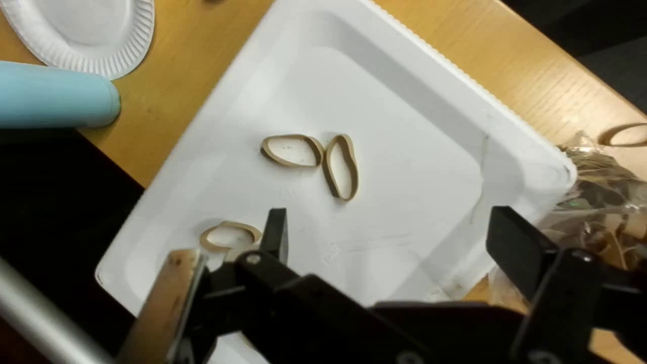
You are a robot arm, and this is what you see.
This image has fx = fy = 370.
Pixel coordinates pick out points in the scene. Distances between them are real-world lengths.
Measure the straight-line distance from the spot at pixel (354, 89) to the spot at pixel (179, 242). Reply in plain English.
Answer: Best guess: 20.7 cm.
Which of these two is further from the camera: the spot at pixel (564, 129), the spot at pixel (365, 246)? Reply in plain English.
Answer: That's the spot at pixel (564, 129).
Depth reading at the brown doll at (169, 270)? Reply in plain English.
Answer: I don't see the brown doll anywhere in the frame.
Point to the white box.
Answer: (404, 127)
